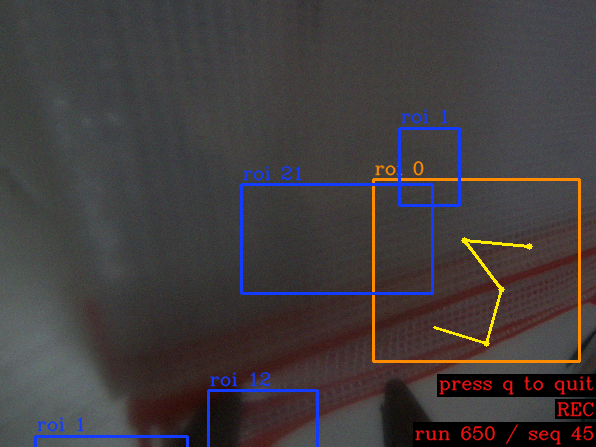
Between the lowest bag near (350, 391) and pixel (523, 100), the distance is 113 millimeters.
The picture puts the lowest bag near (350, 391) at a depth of 116 millimeters.
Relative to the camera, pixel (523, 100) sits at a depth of 103 millimeters.
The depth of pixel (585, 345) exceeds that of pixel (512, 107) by 129 millimeters.
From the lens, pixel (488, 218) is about 113 millimeters away.
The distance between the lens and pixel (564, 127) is 115 millimeters.
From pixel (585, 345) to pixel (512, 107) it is 230 millimeters.
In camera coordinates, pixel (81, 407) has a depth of 85 millimeters.
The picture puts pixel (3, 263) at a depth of 67 millimeters.
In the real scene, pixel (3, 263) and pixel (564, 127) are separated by 173 millimeters, point to point.
